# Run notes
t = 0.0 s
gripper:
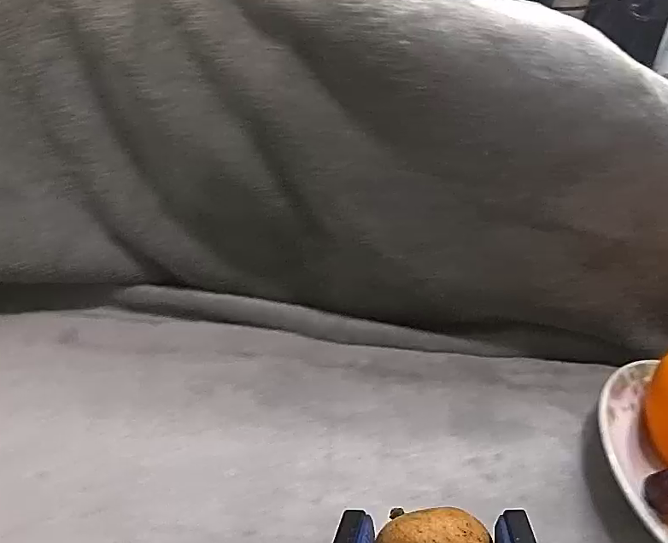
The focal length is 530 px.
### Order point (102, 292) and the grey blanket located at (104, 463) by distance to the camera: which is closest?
grey blanket located at (104, 463)

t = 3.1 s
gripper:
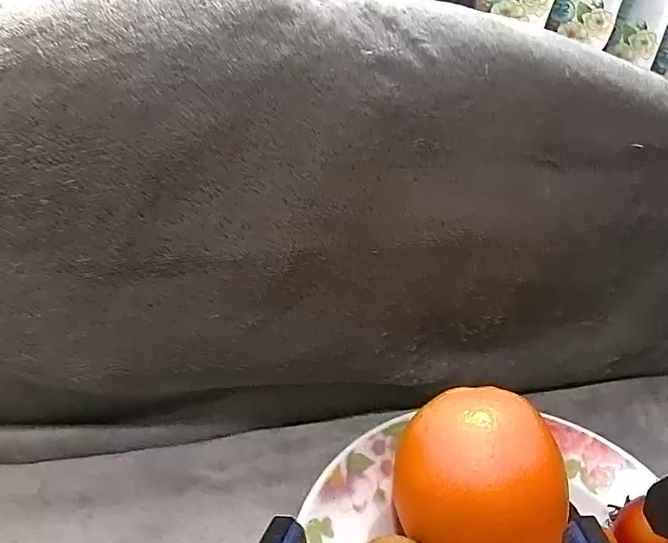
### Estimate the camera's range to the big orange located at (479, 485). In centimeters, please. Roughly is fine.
15

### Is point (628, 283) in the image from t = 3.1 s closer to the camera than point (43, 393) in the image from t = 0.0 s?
no

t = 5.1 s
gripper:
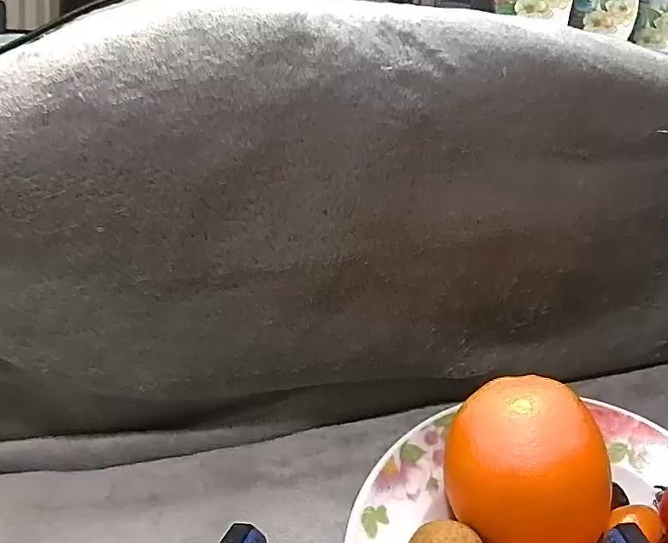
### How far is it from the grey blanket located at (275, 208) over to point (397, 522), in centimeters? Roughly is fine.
13

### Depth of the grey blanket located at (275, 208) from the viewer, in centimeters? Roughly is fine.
19

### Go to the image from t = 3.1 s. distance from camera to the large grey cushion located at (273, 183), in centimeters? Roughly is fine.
18

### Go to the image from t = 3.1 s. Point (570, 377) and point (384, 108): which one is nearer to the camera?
point (384, 108)

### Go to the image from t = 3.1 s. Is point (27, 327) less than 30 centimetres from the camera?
yes

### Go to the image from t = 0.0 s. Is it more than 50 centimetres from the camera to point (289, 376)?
no

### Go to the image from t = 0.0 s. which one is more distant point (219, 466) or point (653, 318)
point (653, 318)

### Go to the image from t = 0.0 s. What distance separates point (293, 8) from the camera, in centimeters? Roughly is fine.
21

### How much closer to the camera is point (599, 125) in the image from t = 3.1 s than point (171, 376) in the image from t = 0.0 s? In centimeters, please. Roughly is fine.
4

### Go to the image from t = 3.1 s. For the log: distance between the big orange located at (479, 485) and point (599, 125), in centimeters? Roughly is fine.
16

